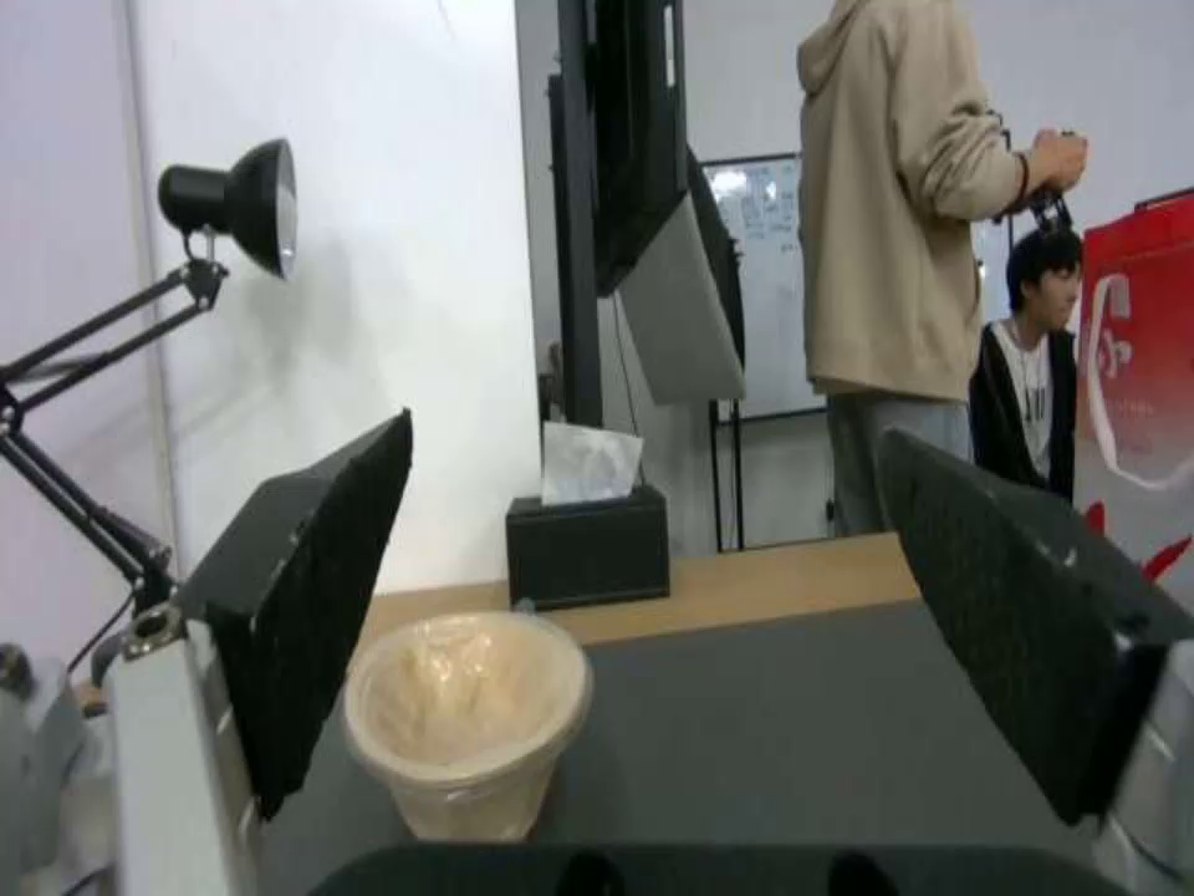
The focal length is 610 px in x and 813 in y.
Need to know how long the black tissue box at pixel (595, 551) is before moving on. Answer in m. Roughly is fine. approx. 0.19 meters
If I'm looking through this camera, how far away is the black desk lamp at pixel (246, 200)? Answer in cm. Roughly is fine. approx. 67 centimeters
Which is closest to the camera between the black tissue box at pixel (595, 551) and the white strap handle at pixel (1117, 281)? the white strap handle
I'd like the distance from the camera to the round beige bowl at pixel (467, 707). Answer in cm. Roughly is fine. approx. 46 centimeters
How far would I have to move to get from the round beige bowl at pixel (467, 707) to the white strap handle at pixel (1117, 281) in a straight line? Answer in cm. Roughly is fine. approx. 60 centimeters
